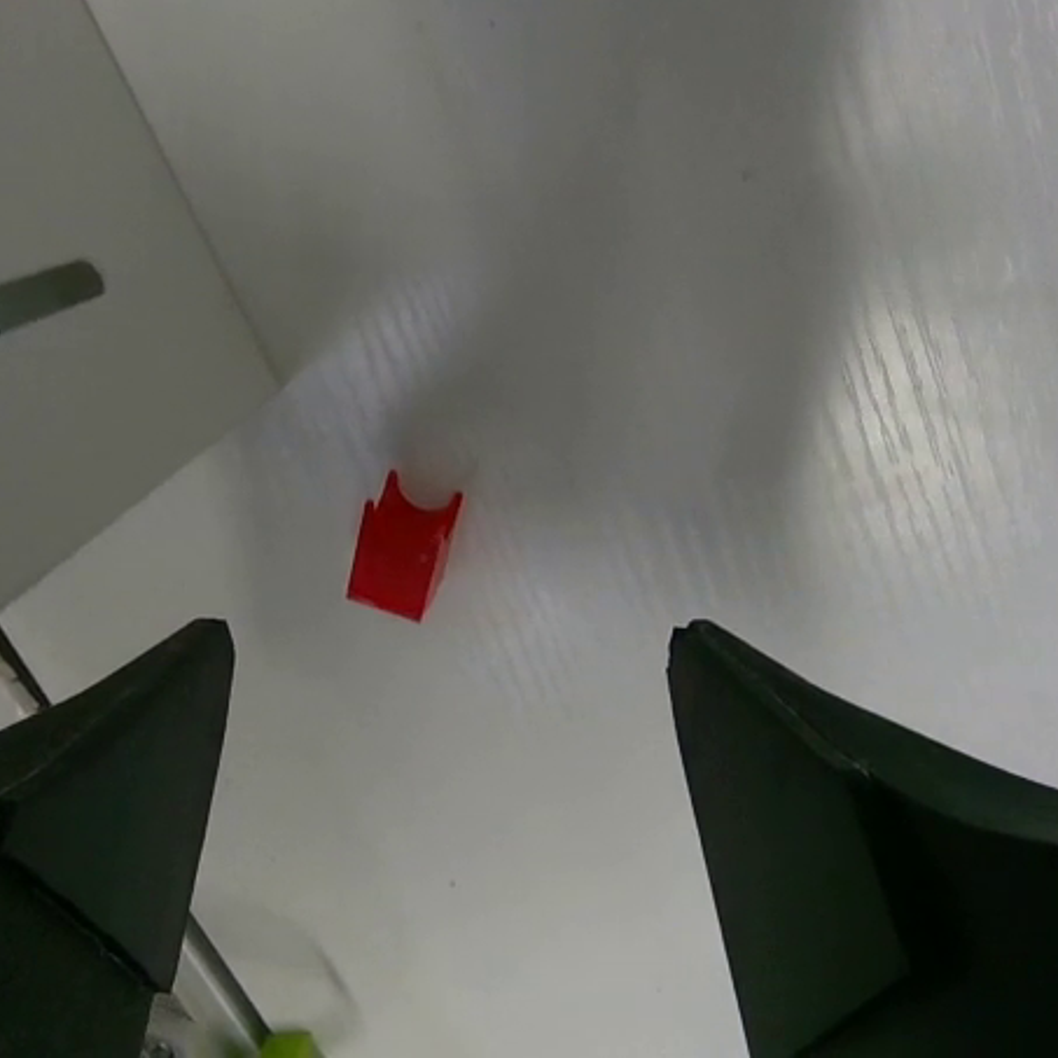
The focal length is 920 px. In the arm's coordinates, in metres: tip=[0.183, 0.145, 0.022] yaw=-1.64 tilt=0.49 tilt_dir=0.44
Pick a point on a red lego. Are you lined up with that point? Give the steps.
Red lego: at (405, 538)
Spot straight below the gripper: (502, 530)
Gap right in the picture ≈ -0.017 m
Gap up in the picture ≈ 0.002 m
Picture right, in the arm's axes = (cos(yaw), sin(yaw)) = (cos(-1.64), sin(-1.64)) = (-0.069, -0.998)
Picture up, in the arm's axes = (-sin(yaw), cos(yaw)) = (0.998, -0.069)
Move = gap right * picture right + gap up * picture up = -0.017 * (-0.069, -0.998) + 0.002 * (0.998, -0.069) = (0.003, 0.017) m
Target = tip + move = (0.183, 0.145) + (0.003, 0.017) = (0.186, 0.162) m
Distance to move = sqrt(0.003^2 + 0.017^2) = 0.017 m
Lined up (within 0.02 m)? 0.017 < 0.02, so yes
